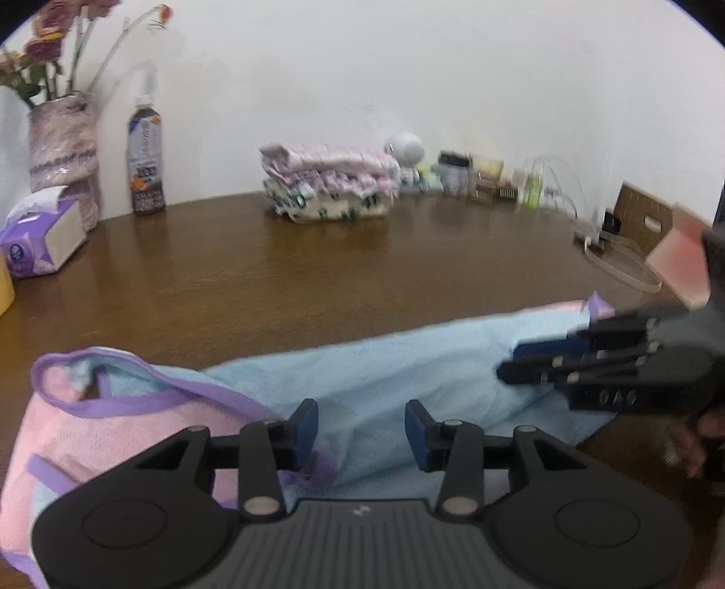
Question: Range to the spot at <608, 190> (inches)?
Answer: 46.3 inches

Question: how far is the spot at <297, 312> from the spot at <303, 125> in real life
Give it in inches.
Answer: 19.8 inches

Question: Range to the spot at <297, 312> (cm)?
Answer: 26.8 centimetres

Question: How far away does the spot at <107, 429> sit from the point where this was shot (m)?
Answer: 0.146 metres

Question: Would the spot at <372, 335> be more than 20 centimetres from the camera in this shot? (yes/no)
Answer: yes

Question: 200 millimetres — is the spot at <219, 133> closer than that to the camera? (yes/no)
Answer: no

